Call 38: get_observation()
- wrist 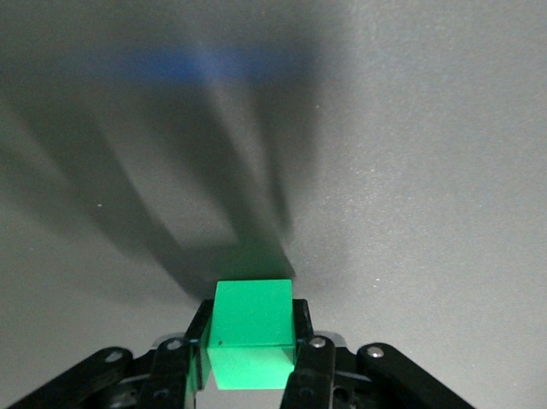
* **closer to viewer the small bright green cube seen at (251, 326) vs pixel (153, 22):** pixel (153, 22)
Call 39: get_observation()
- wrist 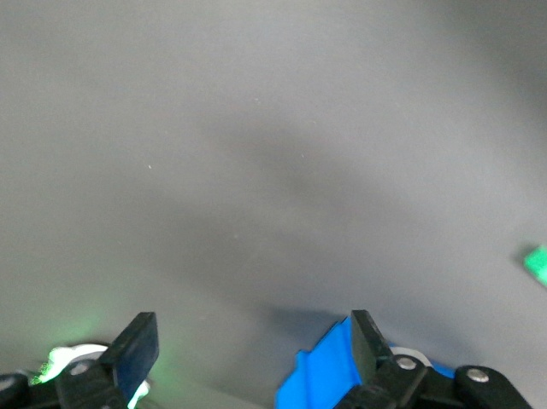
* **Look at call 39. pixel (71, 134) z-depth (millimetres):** 443
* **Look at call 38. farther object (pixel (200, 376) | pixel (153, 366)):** pixel (200, 376)
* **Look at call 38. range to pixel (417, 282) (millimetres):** 164
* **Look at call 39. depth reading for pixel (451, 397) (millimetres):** 98
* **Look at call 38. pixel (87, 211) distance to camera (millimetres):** 127
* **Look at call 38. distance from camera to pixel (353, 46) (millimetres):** 98
